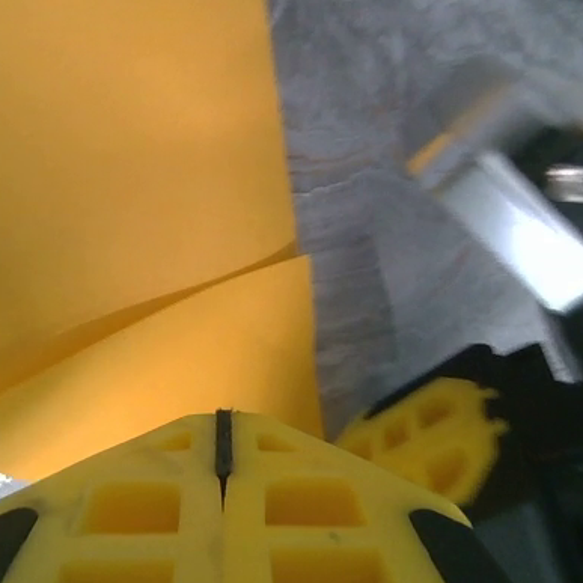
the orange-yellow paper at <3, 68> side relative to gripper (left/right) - Left
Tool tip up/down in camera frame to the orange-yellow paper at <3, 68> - Up
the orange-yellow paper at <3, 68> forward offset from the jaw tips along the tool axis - 3.7 cm
